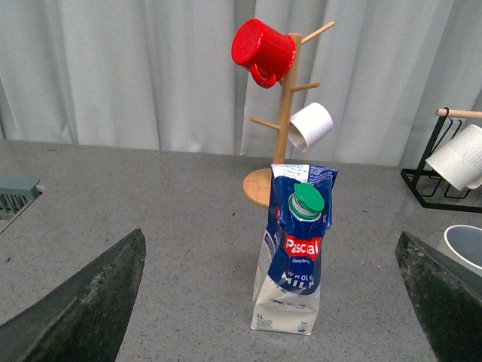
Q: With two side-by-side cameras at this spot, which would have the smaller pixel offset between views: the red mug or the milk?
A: the red mug
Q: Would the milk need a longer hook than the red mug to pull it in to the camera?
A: no
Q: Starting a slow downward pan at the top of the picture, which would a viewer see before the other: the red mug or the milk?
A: the red mug
